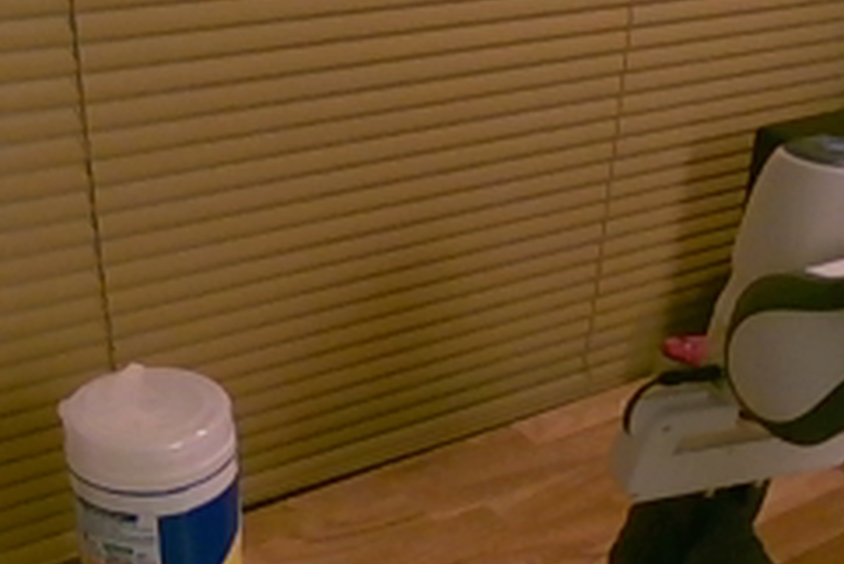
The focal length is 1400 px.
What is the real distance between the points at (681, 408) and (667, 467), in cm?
4.6
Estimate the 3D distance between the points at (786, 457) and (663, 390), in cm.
12.9
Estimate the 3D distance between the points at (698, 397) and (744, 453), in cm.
6.3
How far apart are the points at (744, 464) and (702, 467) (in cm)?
3.6
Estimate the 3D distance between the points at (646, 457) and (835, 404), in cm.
19.2
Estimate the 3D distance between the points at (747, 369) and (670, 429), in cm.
14.2
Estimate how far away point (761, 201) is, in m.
0.85
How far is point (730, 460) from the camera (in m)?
0.96
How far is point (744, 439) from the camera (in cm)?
95.6
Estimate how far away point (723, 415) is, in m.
0.93
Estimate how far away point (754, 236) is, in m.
0.86
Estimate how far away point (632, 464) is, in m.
0.93
